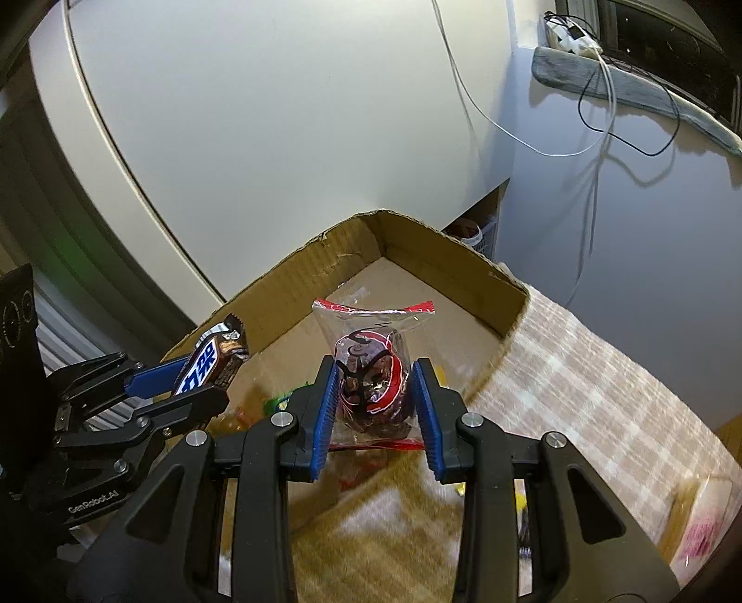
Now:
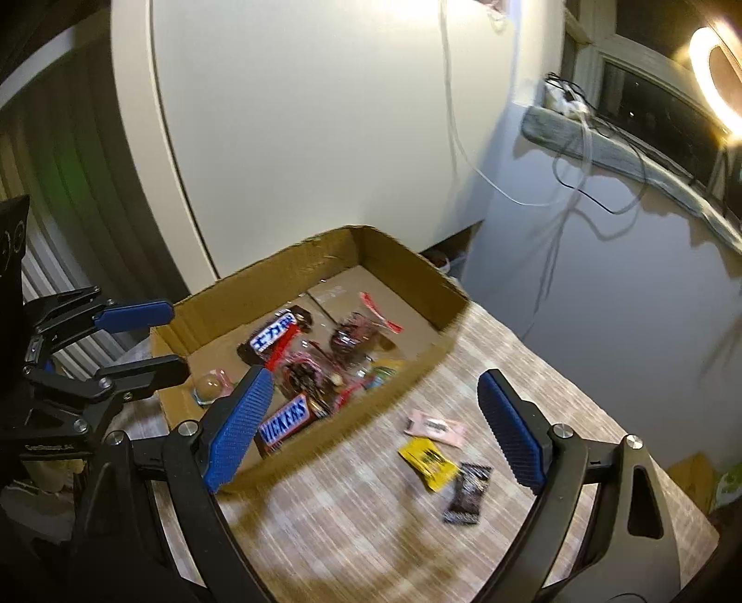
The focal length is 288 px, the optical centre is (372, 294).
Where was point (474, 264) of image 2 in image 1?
[506, 228]
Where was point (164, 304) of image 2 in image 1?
moved
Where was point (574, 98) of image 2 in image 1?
[581, 33]
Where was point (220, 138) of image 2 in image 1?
[184, 145]
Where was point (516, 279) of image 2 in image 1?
[555, 238]
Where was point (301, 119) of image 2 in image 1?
[277, 100]
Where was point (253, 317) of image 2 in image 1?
[267, 342]
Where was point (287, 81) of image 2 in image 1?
[248, 61]
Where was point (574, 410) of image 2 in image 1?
[648, 402]
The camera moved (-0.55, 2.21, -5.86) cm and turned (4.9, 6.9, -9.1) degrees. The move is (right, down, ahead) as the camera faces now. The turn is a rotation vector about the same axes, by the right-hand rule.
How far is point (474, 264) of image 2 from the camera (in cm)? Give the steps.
Same point in image 1: (506, 228)
Lens distortion: too large to triangulate
Depth ≈ 79.4 cm
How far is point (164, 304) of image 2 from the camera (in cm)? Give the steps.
Same point in image 1: it moved, so can't triangulate
Depth ≈ 15.0 cm
